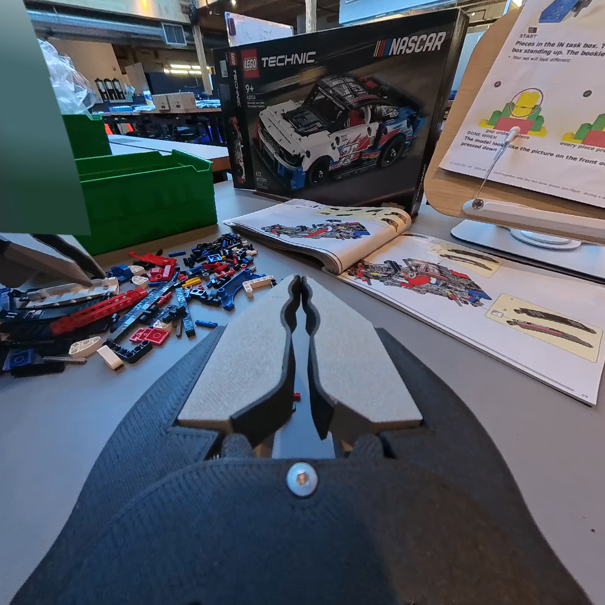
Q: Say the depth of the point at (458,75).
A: Approx. 3239 millimetres
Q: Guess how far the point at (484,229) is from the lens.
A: Approx. 429 millimetres
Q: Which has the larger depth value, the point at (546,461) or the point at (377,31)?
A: The point at (377,31)
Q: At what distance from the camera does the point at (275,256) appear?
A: Approx. 380 millimetres
